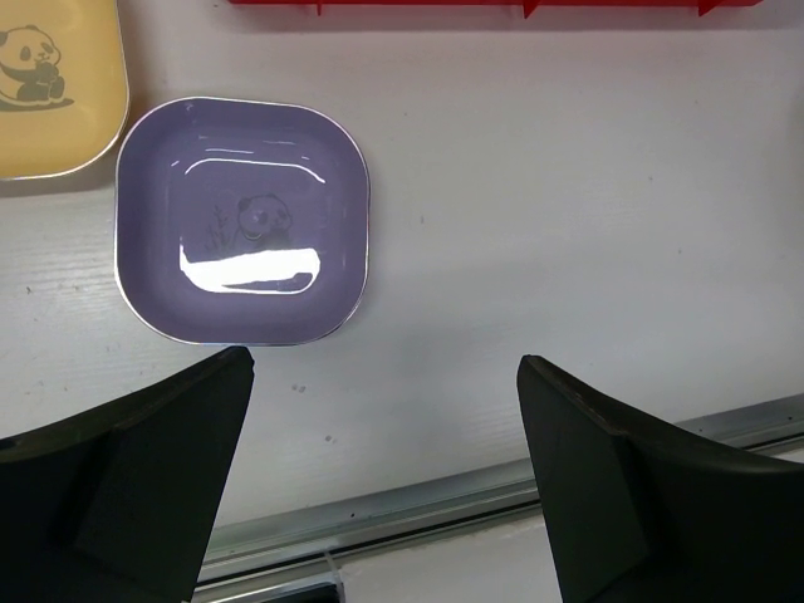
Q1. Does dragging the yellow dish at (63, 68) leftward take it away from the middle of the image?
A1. Yes.

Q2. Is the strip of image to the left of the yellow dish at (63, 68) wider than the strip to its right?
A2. No.

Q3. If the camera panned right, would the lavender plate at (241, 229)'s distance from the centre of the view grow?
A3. Yes.

